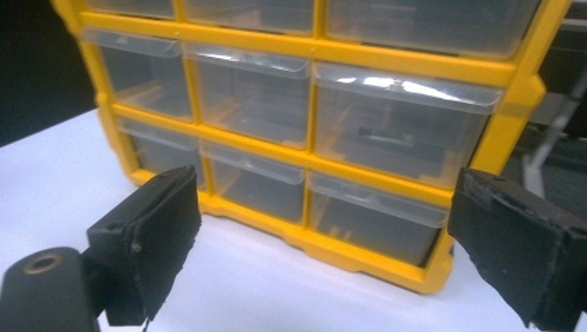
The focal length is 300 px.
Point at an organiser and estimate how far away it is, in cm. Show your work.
Location: (402, 122)
Endpoints: (317, 114), (478, 139)
Size in the image = √((478 - 317)² + (139 - 114)²) = 163 px
Physical size ≈ 11.3 cm
Distance = focal length · physical size / size in the image = 300 · 11.3 / 163 = 20.8 cm
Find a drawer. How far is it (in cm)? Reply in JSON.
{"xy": [141, 58], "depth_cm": 29.1}
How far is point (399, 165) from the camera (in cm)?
22.8
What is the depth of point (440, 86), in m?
0.185
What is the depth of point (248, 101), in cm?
26.4
